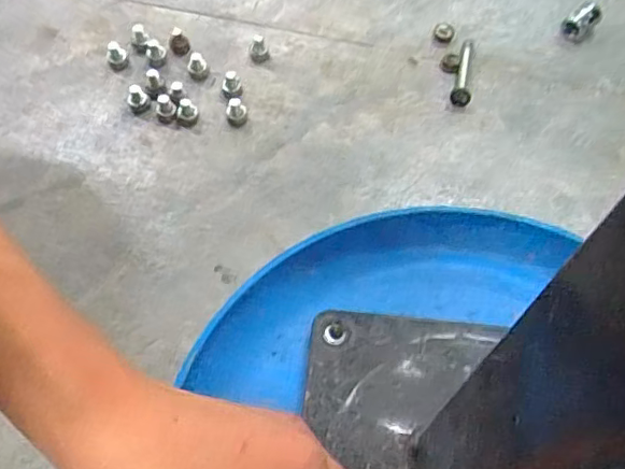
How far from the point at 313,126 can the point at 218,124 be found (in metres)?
0.065

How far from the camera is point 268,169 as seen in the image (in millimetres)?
408

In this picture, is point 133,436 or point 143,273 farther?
point 143,273

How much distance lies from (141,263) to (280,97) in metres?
0.153

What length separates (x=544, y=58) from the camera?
456 millimetres

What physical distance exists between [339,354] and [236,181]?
14.0 centimetres

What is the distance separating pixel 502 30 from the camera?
476mm

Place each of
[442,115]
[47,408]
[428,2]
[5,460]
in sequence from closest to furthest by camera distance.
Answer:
[47,408]
[5,460]
[442,115]
[428,2]

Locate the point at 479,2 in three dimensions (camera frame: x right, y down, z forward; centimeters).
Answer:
(13.1, -18.3, 48.7)

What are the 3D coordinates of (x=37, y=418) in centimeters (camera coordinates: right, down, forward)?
(-9.0, 6.1, 20.6)

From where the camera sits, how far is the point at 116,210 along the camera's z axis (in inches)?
15.54

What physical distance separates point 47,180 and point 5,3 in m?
0.178

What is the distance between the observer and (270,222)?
0.388 meters

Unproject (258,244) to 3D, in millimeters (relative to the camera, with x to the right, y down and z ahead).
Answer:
(-33, 6, 381)

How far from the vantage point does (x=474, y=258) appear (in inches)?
14.17

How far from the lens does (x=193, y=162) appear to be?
41.0cm

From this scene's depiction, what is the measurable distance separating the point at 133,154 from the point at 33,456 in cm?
19.3

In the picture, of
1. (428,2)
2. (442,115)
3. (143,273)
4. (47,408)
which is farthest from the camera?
(428,2)

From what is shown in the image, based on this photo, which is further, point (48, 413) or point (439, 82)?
point (439, 82)

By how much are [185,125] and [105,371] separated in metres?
0.241

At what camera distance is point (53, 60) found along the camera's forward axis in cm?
45.6

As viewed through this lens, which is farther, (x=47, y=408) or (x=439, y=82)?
(x=439, y=82)

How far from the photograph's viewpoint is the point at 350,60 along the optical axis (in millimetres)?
458
